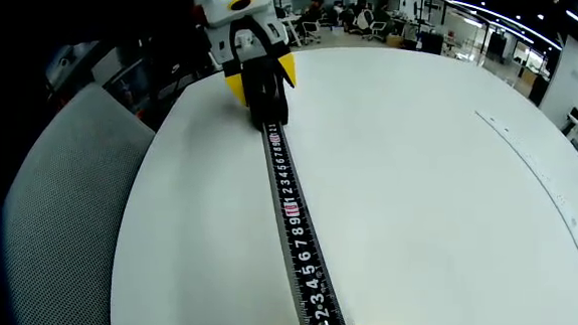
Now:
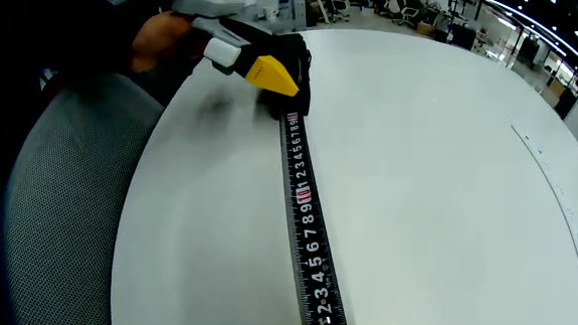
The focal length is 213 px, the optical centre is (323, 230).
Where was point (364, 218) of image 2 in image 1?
[341, 207]
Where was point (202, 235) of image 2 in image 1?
[198, 233]
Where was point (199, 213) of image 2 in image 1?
[195, 215]
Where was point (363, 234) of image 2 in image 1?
[340, 220]
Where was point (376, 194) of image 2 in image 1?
[350, 186]
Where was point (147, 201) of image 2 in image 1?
[145, 210]
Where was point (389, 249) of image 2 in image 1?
[365, 230]
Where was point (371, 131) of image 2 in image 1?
[344, 136]
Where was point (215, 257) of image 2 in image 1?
[210, 250]
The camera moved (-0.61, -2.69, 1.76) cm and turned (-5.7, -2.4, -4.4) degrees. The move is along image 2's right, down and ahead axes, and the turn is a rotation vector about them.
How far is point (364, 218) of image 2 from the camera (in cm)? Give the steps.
In image 1: (341, 207)
Lens distortion: small
With the camera's turn undone = (341, 207) rotated by (5.7, 2.4, 4.4) degrees = (353, 187)
Parallax in y = 187 − 218 = -31 px
Pixels from centre = 187 − 230 = -43 px
Depth = (focal length × move down − pixels from centre × move ahead) ÷ parallax = (213 × (-2.69) − (-43) × 1.76) ÷ (-31) = (-572.97 − (-75.68)) ÷ (-31) = -497.29 ÷ (-31) = 16.0 cm
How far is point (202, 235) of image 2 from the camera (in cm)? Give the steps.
In image 1: (198, 233)
Lens distortion: too large to triangulate
Depth ≈ 15.2 cm
